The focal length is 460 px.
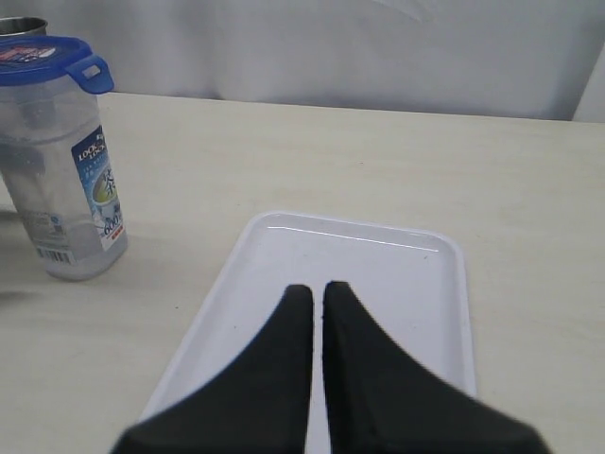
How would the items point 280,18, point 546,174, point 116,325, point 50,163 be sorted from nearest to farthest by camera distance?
point 50,163, point 116,325, point 546,174, point 280,18

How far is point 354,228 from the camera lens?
44.1 centimetres

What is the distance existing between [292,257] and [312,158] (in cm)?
19.4

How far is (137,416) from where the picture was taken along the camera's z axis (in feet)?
0.96

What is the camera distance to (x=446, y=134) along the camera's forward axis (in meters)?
0.64

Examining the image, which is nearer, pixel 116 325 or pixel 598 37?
pixel 116 325

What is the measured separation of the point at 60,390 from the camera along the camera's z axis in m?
0.31

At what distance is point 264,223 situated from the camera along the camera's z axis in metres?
0.45

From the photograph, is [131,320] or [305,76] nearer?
[131,320]

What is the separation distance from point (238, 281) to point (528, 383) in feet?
0.74

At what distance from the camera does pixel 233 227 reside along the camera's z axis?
1.495 ft

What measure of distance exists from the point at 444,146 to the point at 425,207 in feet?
0.51

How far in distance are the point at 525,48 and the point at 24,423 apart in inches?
26.93

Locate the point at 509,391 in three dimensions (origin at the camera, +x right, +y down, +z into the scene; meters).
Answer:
(0.138, 0.120, 0.313)

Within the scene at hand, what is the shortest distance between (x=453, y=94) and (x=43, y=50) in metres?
0.55

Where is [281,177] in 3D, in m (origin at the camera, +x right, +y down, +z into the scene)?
(-0.023, -0.038, 0.538)

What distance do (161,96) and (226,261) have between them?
1.420 feet

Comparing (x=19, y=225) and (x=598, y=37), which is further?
(x=598, y=37)

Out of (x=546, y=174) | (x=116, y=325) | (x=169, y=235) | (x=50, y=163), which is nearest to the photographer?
(x=50, y=163)

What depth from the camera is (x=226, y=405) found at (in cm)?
6.3

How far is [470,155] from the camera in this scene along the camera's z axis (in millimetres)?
593

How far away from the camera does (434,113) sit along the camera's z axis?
2.299 feet

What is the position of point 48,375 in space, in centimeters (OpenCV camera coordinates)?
(-16.9, 11.1, 31.5)
